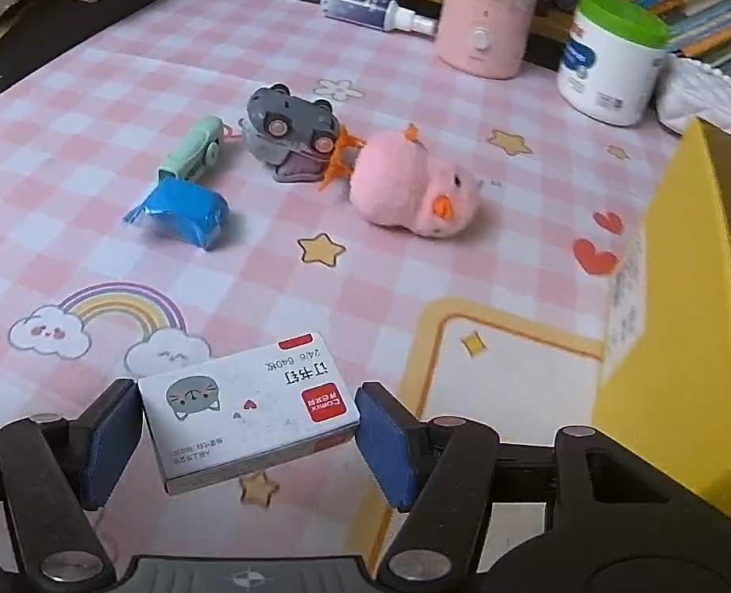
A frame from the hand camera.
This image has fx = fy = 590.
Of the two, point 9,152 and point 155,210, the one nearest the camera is point 155,210.
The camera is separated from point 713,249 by twenty centimetres.
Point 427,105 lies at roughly forty-six centimetres from the camera.
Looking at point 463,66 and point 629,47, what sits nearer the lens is point 629,47.
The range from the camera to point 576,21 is forty-eight centimetres.
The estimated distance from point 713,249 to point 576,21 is thirty-six centimetres.
